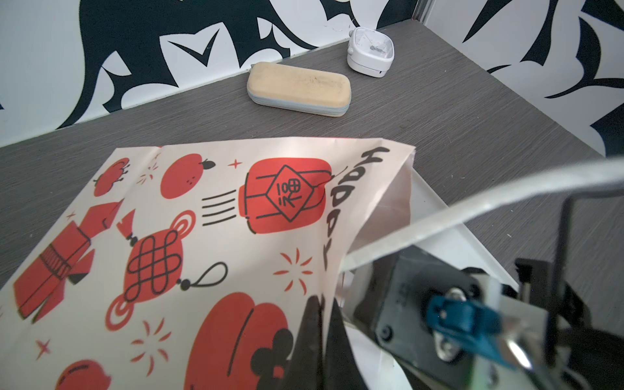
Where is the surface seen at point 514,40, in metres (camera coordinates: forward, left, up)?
(0.490, -0.441, 0.308)

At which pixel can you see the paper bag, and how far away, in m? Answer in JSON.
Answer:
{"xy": [202, 236], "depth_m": 0.156}

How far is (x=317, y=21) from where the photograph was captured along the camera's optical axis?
47.7 cm

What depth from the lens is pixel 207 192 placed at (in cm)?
17.5

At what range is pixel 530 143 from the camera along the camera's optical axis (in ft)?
1.329

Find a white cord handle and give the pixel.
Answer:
(472, 209)

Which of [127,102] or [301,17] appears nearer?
[127,102]

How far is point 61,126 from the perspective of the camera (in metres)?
0.358

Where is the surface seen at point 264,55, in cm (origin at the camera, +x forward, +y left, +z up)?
(46.3, 11.7, 26.0)

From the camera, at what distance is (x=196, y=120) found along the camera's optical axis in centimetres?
36.2

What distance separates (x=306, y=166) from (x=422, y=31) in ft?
1.999

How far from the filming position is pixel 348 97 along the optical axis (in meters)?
0.363

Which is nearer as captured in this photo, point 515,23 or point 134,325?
point 134,325

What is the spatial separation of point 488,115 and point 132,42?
2.089 ft

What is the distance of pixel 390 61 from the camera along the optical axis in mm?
427

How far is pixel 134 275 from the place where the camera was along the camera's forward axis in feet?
0.508

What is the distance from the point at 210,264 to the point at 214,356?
0.160 feet

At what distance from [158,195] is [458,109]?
50.4 cm
